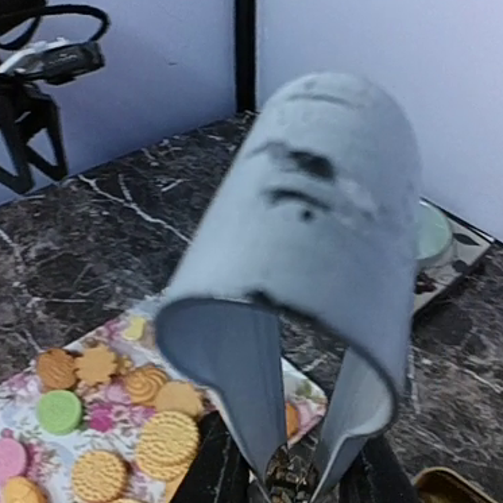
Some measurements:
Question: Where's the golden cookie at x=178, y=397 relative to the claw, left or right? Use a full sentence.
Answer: In this image, the golden cookie at x=178, y=397 sits on the gripper's left.

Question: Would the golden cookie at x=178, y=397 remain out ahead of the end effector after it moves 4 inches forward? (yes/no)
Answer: Yes.

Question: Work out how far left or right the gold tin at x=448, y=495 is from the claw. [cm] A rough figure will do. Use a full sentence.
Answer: The left-right offset of the gold tin at x=448, y=495 with respect to the end effector is 11 centimetres right.

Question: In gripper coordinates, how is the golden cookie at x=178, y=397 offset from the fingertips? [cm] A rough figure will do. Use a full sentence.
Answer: Measured from the fingertips in the tool frame, the golden cookie at x=178, y=397 lies 10 centimetres left, 22 centimetres down and 19 centimetres forward.

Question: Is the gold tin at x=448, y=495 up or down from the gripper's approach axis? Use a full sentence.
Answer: For pointing at the gold tin at x=448, y=495, the required vertical shift in the gripper's frame is down.

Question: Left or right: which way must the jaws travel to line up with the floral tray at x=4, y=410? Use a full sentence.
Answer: For alignment with the floral tray at x=4, y=410, the direction of travel is left.

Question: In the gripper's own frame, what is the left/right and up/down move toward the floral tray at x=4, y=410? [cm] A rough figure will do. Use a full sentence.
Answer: The sideways and vertical offset from the gripper's axis to the floral tray at x=4, y=410 is 27 centimetres left and 24 centimetres down.

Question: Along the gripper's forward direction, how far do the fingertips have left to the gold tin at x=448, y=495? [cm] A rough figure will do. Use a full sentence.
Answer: Ignoring sideways offset, the gold tin at x=448, y=495 is ahead of the fingertips along the gripper's axis by 9 centimetres.

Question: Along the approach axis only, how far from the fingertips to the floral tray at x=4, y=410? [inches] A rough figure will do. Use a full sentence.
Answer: In the pointing direction, the distance still to close between the jaws and the floral tray at x=4, y=410 is 6 inches.

